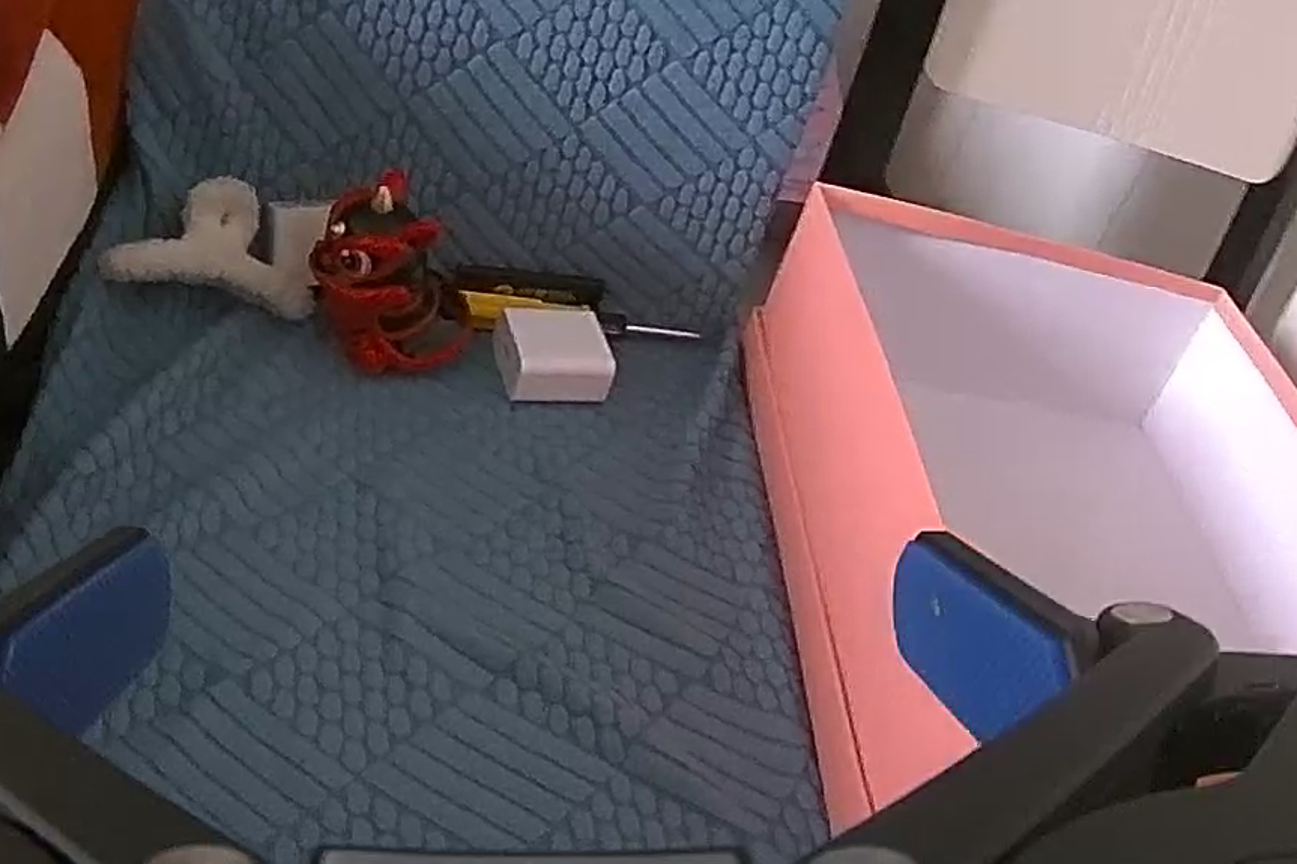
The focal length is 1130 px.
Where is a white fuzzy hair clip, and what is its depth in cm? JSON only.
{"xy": [205, 245], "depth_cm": 55.8}
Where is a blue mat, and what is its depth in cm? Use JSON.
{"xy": [415, 567], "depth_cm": 46.7}
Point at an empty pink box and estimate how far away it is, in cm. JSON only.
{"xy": [800, 388], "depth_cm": 54.5}
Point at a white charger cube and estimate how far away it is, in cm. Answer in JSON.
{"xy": [558, 362], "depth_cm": 57.0}
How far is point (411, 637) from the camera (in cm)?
43.5
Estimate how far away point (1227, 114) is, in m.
0.595
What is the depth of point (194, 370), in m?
0.526
